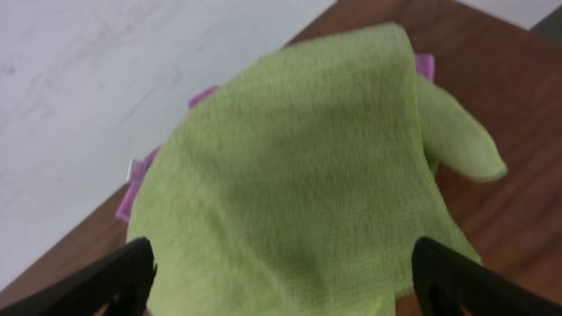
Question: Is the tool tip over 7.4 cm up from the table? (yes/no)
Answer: yes

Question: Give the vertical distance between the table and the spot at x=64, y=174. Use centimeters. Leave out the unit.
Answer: 5.6

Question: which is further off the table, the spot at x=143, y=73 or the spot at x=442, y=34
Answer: spot at x=143, y=73

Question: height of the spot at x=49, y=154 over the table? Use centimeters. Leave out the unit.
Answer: 8.4

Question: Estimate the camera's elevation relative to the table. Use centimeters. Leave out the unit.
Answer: 22.9

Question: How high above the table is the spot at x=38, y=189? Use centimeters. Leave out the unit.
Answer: 6.6

